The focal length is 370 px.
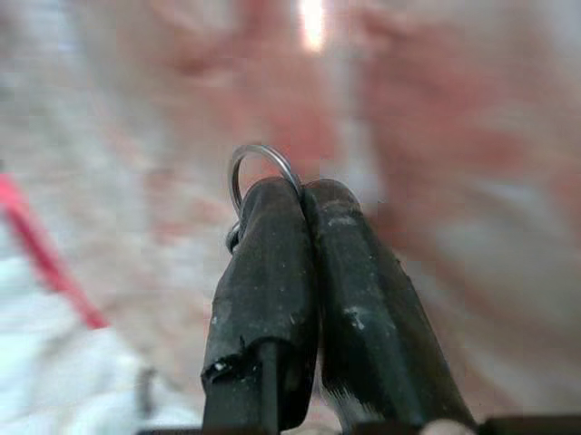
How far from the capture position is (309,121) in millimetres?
119

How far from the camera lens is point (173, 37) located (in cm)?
14.1

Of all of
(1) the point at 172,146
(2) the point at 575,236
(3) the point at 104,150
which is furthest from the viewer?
(3) the point at 104,150

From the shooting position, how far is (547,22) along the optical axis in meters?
0.069

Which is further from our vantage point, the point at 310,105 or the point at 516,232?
the point at 310,105

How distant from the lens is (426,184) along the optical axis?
10.1 centimetres

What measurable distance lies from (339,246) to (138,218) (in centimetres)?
22.5

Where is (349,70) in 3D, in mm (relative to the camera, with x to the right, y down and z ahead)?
(17, -39, 101)

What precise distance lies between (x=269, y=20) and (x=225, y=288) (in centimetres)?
8.6

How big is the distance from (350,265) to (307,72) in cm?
7.2

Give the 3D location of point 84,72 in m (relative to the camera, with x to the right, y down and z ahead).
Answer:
(-0.111, -0.076, 0.202)

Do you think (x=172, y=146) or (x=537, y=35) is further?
(x=172, y=146)

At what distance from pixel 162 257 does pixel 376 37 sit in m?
0.221

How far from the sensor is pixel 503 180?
0.290ft

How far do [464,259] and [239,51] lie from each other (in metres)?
0.097

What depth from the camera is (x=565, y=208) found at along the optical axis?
0.083 metres

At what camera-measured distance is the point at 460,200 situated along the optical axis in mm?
98

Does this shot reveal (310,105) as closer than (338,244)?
No

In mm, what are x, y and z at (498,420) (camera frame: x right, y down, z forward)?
(29, 28, 50)

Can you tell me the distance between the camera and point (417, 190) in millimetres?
104

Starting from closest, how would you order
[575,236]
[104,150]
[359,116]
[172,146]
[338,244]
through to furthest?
[338,244] < [575,236] < [359,116] < [172,146] < [104,150]

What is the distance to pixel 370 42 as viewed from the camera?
9.4 centimetres
